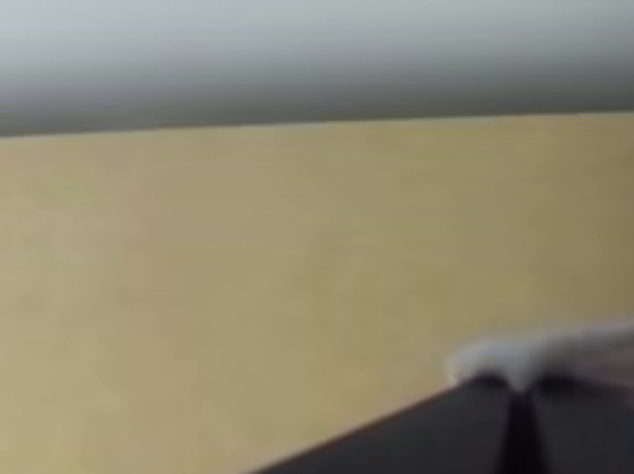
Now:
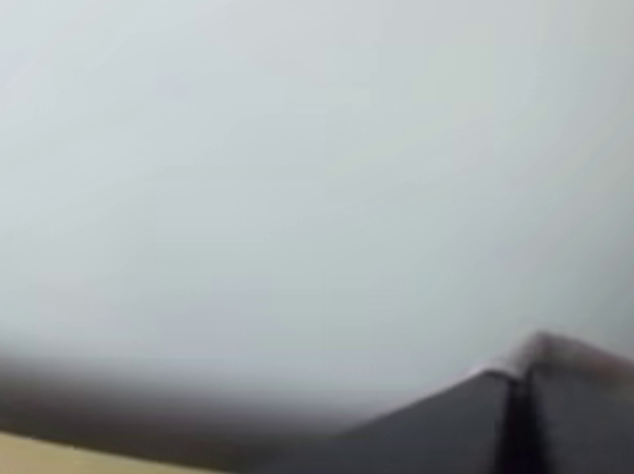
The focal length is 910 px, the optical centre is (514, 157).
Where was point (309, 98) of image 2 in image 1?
out of view
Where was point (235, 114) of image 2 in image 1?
out of view
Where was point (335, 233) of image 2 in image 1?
out of view
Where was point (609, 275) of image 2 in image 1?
out of view
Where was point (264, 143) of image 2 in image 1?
out of view
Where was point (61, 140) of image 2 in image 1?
out of view
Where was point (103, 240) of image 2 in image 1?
out of view
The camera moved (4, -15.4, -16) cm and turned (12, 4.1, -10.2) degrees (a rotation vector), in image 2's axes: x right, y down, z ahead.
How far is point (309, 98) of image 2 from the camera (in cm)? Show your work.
In image 1: out of view, so can't triangulate
Estimated depth: about 49.4 cm
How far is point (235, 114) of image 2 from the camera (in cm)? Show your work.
In image 1: out of view, so can't triangulate
Estimated depth: about 49.4 cm
